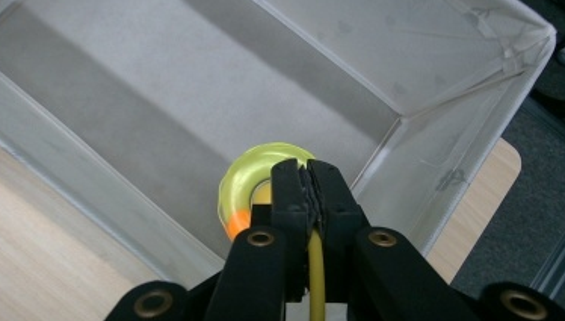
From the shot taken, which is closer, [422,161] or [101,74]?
[422,161]

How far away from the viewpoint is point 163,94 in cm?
38.0

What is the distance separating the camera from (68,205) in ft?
1.17

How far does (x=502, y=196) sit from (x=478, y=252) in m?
0.76

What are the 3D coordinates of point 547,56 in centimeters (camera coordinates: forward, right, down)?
(21.8, 17.2, -6.7)

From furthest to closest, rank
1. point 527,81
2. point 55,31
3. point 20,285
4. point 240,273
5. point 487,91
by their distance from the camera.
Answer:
1. point 55,31
2. point 20,285
3. point 487,91
4. point 527,81
5. point 240,273

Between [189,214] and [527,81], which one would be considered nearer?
[527,81]

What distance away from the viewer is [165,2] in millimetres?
397

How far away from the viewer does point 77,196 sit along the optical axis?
183mm

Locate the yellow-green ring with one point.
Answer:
(260, 176)

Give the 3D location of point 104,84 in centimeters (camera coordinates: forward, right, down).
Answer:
(37.4, -20.6, -8.8)

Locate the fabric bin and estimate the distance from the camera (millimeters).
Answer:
(438, 158), 253 millimeters

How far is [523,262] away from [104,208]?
125.3cm

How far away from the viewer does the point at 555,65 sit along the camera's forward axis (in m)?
1.18

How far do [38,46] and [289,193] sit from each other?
1.398 ft

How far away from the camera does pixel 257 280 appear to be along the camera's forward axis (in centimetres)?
6.0

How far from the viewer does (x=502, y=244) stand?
3.457ft

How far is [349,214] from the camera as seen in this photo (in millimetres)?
81

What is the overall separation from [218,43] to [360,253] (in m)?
0.38
